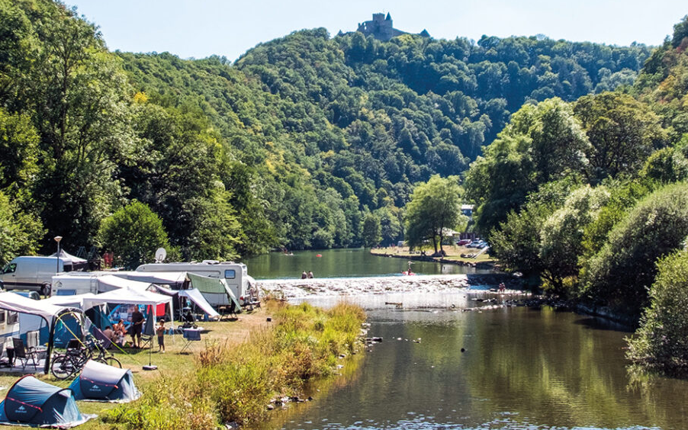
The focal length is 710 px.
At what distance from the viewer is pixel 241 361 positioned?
22.4 metres

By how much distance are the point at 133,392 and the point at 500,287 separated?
154ft

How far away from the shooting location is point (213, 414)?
1914 cm

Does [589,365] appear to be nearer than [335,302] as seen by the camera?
Yes

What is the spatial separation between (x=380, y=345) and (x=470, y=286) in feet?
104

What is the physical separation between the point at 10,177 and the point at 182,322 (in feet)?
72.3

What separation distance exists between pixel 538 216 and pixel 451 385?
120 feet

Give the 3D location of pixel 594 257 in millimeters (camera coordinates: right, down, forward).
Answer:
(15385, 2610, 44137)

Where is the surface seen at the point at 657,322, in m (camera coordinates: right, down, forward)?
(12.77, 4.41, 29.32)

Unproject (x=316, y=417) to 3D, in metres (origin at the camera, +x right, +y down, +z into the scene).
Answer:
(-0.85, 6.18, 21.60)

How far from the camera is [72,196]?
4957cm

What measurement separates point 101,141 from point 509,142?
45038 millimetres

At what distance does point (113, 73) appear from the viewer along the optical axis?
52.7 metres

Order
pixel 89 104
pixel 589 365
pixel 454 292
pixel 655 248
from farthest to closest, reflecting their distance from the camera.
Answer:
pixel 454 292 → pixel 89 104 → pixel 655 248 → pixel 589 365

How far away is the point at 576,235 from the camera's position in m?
52.7

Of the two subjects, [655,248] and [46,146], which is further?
[46,146]

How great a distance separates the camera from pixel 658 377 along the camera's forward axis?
27.6 meters

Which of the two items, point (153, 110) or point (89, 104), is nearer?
point (89, 104)

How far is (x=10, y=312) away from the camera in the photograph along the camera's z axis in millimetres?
22151

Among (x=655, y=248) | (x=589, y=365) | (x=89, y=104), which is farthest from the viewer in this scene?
(x=89, y=104)

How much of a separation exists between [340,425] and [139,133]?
147 feet

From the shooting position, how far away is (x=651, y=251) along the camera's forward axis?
3956 cm

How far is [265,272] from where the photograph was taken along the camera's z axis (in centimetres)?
7955
